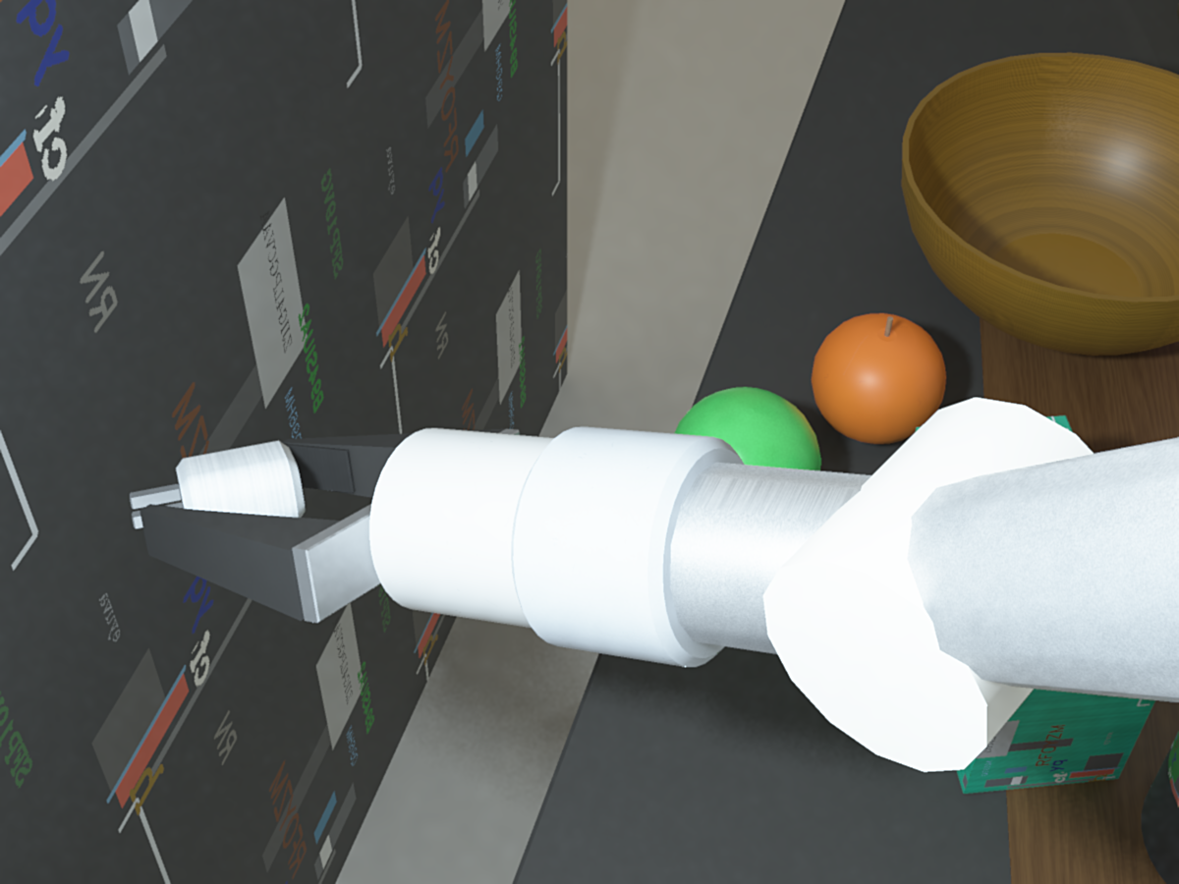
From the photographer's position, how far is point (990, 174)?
0.873 metres

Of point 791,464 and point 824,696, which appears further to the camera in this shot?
point 791,464

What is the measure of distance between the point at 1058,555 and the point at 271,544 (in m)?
0.247

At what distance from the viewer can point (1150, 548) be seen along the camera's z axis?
0.956 feet

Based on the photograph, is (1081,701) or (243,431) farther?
(243,431)

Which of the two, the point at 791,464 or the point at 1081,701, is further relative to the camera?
the point at 791,464

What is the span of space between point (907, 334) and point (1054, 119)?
0.661ft

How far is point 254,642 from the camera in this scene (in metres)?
1.012

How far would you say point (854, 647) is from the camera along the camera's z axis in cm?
41.8

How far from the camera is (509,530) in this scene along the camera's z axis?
47.5 cm

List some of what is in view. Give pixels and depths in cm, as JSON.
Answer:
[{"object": "bowl", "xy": [1053, 198], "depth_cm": 87.9}]

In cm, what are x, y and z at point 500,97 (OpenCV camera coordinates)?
(-6.7, -25.8, 124.0)

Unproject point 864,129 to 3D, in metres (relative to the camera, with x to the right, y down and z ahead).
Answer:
(0.156, -0.177, 0.938)

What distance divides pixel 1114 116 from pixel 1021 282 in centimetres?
17.9

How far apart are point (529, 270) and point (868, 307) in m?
0.634

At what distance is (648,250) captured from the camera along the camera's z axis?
1807mm

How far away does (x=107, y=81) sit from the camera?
696 millimetres

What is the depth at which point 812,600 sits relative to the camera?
16.49 inches
